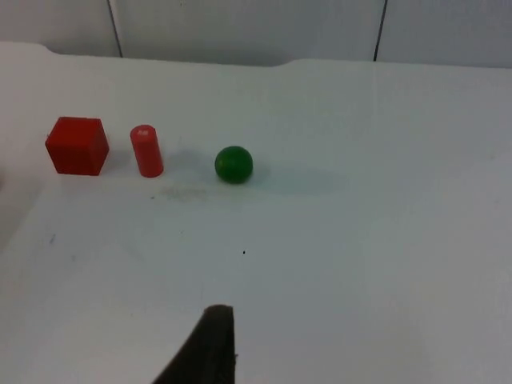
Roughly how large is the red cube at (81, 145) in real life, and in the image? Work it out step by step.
Physical size ≈ 7.2 cm
Edges: (45, 144), (108, 147)
Size in the image = √((108 - 45)² + (147 - 144)²) = 63 px
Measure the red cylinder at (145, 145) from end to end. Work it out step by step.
Physical size ≈ 6.4 cm
Edges: (140, 126), (153, 177)
Size in the image = √((153 - 140)² + (177 - 126)²) = 53 px
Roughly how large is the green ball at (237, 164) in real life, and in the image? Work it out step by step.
Physical size ≈ 4.3 cm
Edges: (214, 164), (252, 164)
Size in the image = 252 - 214 = 38 px
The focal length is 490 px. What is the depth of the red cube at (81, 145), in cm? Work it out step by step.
Depth = focal length · physical size / size in the image = 490 · 7.2 / 63 = 56.0 cm
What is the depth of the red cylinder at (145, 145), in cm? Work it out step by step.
Depth = focal length · physical size / size in the image = 490 · 6.4 / 53 = 59.2 cm
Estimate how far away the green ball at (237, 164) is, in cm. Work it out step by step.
Depth = focal length · physical size / size in the image = 490 · 4.3 / 38 = 55.4 cm
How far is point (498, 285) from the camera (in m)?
0.478
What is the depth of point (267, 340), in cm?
44.1
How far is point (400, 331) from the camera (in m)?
0.445
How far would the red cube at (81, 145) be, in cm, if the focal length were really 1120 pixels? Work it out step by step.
Depth = focal length · physical size / size in the image = 1120 · 7.2 / 63 = 128.0 cm
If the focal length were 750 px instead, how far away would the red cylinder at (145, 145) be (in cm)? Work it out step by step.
Depth = focal length · physical size / size in the image = 750 · 6.4 / 53 = 90.6 cm
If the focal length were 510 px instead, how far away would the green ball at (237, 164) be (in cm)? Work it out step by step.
Depth = focal length · physical size / size in the image = 510 · 4.3 / 38 = 57.7 cm
